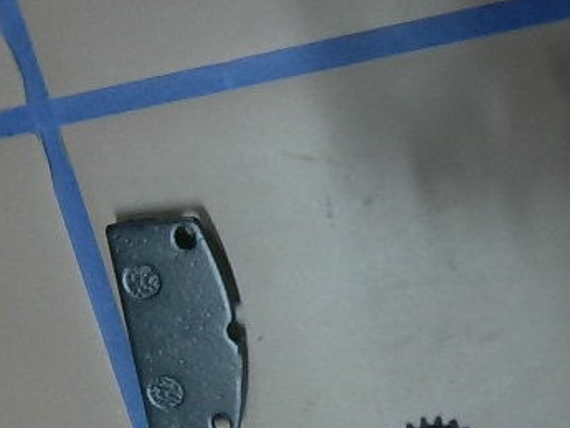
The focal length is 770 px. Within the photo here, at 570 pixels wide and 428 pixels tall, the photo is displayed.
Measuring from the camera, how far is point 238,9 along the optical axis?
263 millimetres

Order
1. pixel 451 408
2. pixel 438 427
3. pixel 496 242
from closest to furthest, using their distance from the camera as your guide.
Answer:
pixel 438 427
pixel 496 242
pixel 451 408

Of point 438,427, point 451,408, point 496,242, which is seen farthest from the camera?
point 451,408

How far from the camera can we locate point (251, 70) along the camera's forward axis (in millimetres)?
268

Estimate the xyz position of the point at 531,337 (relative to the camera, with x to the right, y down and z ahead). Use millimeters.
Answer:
(89, 45, 271)

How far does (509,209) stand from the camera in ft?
0.856

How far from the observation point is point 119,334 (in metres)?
0.306

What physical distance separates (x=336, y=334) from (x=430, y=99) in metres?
0.094

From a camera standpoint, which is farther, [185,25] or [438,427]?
[185,25]

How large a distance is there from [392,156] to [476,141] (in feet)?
0.097

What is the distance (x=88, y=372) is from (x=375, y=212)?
0.133 m

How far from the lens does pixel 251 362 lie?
29.7cm

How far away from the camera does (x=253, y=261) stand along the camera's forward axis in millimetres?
286

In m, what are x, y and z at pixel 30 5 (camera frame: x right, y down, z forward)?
(-0.087, -0.072, 0.278)

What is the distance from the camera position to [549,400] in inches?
10.85

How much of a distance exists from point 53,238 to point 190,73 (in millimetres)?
84

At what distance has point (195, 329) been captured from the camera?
288 millimetres

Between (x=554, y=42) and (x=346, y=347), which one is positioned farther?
(x=346, y=347)

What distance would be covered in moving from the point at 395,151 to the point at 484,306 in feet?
0.215

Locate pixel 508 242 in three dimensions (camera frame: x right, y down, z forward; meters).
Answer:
(0.079, 0.010, 0.264)

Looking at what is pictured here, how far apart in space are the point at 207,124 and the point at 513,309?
128 mm

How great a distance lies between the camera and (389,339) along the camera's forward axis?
28.3 centimetres

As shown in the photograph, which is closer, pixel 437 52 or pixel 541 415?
pixel 437 52
